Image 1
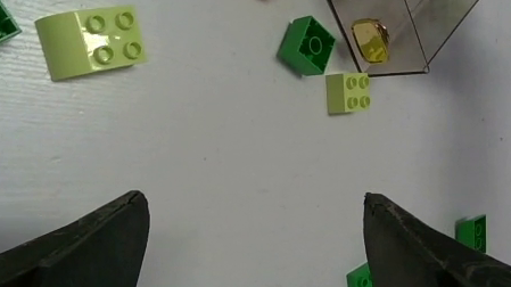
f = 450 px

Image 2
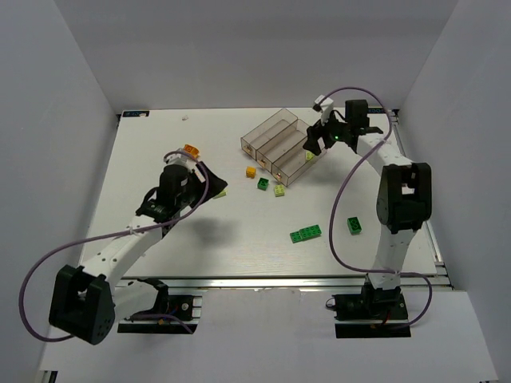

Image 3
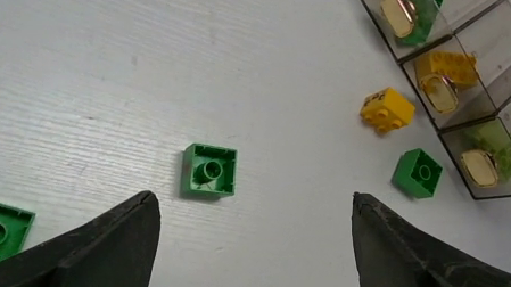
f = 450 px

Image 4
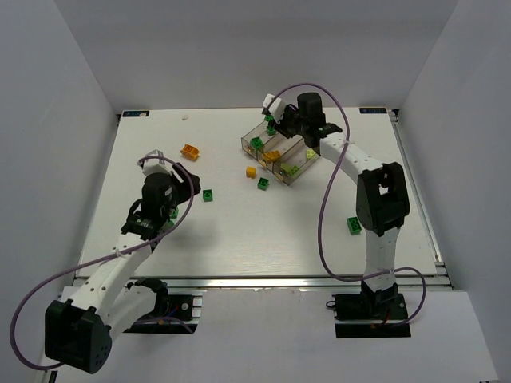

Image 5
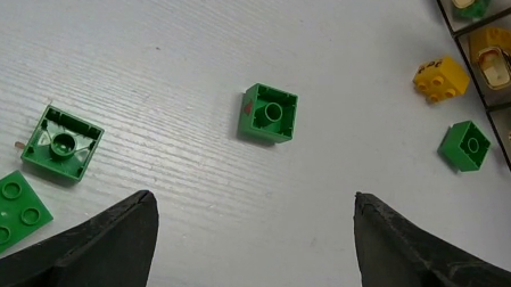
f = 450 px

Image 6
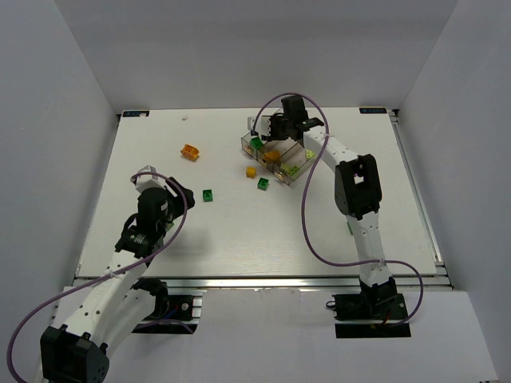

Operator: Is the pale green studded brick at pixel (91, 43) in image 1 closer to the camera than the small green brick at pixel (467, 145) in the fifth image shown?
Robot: yes
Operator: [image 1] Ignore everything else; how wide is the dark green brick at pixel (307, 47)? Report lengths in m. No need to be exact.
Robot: 0.04 meters
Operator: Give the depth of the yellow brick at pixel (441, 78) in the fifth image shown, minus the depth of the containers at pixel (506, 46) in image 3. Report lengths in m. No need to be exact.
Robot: -0.15 meters
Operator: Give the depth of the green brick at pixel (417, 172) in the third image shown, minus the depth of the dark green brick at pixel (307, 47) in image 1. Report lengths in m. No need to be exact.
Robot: 0.06 meters
